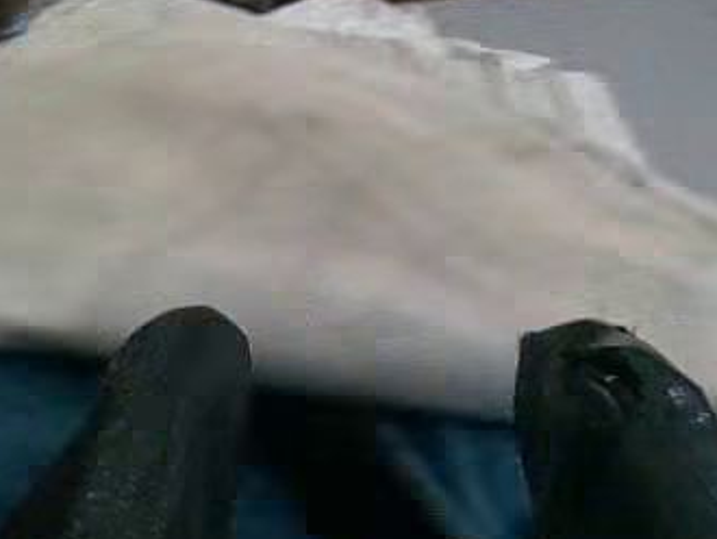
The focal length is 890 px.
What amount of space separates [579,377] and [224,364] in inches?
1.39

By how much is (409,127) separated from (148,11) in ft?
0.439

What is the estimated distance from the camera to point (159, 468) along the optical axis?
6.6cm

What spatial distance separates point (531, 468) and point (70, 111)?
0.488 ft

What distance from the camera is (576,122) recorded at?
0.400 m

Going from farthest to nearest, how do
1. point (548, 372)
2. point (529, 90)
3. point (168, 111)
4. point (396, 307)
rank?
point (529, 90) > point (168, 111) > point (396, 307) > point (548, 372)

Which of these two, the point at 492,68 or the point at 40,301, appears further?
the point at 492,68

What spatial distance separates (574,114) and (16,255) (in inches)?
11.66

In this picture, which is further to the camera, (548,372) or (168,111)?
(168,111)

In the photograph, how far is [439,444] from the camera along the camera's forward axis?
151mm

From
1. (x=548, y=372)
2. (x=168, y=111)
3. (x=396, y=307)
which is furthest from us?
(x=168, y=111)

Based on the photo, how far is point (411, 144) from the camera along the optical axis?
8.03 inches

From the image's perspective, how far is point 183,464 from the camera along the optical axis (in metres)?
0.068

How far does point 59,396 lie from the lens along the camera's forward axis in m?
0.155

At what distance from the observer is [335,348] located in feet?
0.493

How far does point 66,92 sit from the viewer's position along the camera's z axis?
0.209 meters

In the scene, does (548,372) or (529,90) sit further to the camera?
(529,90)

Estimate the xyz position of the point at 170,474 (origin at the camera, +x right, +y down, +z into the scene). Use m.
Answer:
(-0.014, 0.016, 0.066)

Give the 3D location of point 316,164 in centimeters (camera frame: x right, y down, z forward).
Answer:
(-0.9, -2.3, 19.1)

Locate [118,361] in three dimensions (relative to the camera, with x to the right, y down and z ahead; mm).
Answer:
(-24, 9, 86)

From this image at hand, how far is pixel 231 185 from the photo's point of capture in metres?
0.185

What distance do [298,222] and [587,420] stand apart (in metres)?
0.103

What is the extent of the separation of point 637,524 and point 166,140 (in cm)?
15.0
